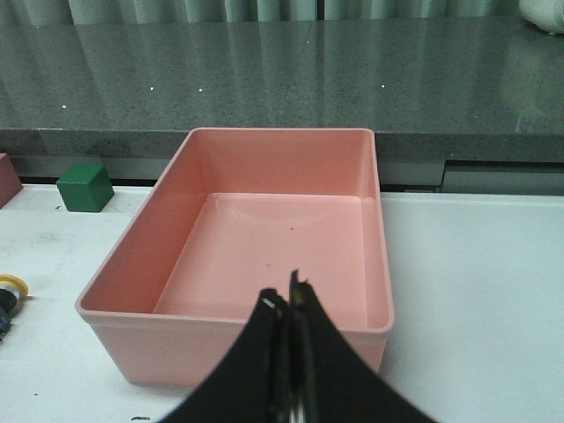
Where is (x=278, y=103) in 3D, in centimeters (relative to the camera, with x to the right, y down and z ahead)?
(-0.2, -14.9, 66.2)

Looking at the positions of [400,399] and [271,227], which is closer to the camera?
[400,399]

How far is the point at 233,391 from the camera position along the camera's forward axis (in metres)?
0.070

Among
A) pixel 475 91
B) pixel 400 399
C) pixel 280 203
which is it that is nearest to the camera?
pixel 400 399

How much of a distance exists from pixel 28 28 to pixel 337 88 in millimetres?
931

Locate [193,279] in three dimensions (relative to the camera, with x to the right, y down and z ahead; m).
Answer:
(-0.095, 0.087, 0.483)

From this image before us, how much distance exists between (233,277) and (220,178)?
0.574 feet

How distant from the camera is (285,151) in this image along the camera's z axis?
1.877 ft

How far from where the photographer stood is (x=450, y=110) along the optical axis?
60.6 centimetres

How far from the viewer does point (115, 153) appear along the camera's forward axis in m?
0.630

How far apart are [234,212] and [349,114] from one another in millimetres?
214

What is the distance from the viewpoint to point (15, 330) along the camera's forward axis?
447 mm

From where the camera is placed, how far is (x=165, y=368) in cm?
36.4

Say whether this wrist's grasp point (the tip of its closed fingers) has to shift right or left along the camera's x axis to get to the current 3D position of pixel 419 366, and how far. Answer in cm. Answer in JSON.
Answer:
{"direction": "right", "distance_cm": 12.2}

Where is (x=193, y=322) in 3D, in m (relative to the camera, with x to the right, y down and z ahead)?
(-0.062, 0.088, 0.315)

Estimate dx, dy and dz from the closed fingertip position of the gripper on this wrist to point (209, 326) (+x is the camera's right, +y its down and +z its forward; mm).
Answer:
(-54, 59, 200)

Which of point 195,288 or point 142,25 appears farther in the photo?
point 142,25

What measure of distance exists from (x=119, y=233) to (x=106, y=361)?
7.79 inches

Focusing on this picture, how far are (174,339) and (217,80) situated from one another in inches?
20.84

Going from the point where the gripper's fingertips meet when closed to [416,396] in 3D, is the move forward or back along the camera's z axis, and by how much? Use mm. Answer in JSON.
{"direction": "forward", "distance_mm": 249}

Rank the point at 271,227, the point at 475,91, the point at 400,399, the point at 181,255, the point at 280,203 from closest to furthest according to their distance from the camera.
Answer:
the point at 400,399 → the point at 181,255 → the point at 271,227 → the point at 280,203 → the point at 475,91

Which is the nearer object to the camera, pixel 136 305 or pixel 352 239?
pixel 136 305

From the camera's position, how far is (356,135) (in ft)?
1.794

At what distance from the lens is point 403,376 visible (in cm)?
38.0

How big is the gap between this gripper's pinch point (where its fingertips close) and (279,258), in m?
0.390

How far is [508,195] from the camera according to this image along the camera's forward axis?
590 mm

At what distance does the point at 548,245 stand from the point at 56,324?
1.798ft
